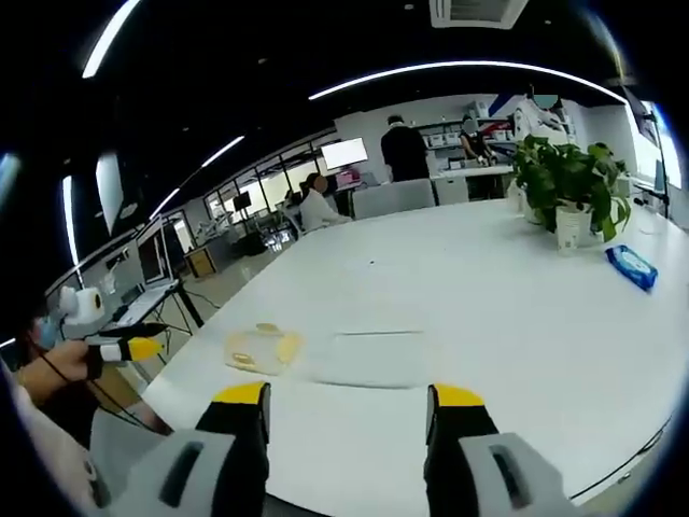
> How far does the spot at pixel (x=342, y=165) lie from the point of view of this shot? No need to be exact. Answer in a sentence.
The distance between the lens and the spot at pixel (x=342, y=165) is 2.5 m.
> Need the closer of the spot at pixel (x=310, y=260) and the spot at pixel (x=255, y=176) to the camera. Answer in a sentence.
Of the spot at pixel (x=310, y=260) and the spot at pixel (x=255, y=176), the one in front from the camera's view is the spot at pixel (x=310, y=260).
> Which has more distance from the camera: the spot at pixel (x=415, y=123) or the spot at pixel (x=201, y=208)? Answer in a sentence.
Of the spot at pixel (x=201, y=208) and the spot at pixel (x=415, y=123), the one farther from the camera is the spot at pixel (x=201, y=208).
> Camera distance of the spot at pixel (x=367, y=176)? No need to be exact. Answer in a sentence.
Looking through the camera, the spot at pixel (x=367, y=176) is about 3.7 m away.
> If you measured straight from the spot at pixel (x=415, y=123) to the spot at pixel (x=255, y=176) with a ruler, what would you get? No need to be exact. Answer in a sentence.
A string stretched from the spot at pixel (x=415, y=123) to the spot at pixel (x=255, y=176) would measure 3.6 m.
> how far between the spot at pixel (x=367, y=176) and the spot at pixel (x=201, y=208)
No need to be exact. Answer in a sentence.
The spot at pixel (x=201, y=208) lies at a distance from the spot at pixel (x=367, y=176) of about 4.4 m.
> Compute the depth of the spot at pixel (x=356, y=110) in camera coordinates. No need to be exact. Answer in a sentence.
The camera is separated from the spot at pixel (x=356, y=110) by 3.6 m.
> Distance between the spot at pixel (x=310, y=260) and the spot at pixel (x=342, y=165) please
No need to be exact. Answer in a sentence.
The spot at pixel (x=310, y=260) and the spot at pixel (x=342, y=165) sit about 2.1 m from each other.
